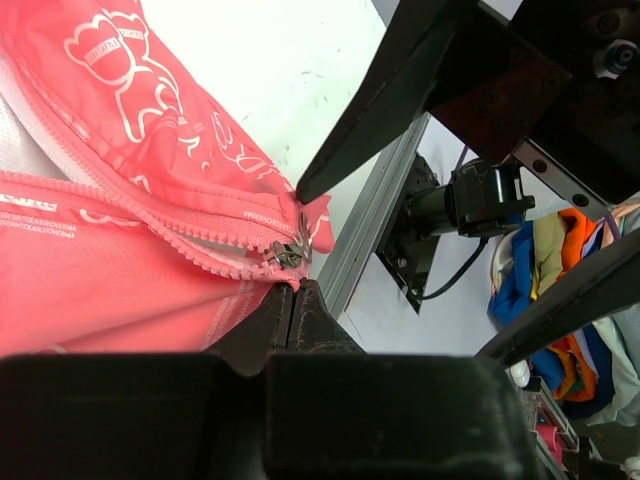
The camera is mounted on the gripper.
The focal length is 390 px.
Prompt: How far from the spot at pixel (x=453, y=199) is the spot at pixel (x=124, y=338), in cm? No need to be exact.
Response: 42

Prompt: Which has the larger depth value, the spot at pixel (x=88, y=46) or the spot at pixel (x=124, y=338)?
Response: spot at pixel (x=88, y=46)

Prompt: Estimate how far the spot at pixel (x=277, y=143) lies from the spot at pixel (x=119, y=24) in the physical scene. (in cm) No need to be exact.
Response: 20

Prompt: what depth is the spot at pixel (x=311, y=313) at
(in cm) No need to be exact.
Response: 11

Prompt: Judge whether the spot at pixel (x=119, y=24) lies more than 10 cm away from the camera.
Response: Yes.

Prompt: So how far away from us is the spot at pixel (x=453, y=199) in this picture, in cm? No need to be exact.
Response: 48

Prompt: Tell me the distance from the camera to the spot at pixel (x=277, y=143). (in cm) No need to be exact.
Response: 39

